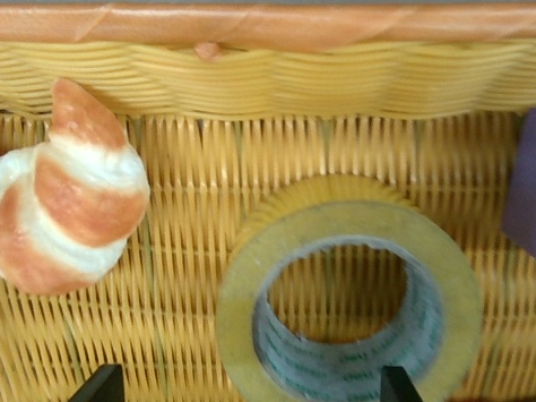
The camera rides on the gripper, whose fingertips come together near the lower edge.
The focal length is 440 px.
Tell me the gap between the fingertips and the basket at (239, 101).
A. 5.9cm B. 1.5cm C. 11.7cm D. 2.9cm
C. 11.7cm
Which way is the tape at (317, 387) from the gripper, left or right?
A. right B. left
A. right
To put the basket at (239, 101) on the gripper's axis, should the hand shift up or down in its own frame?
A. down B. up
B. up
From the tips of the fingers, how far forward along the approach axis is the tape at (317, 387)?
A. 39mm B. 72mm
A. 39mm
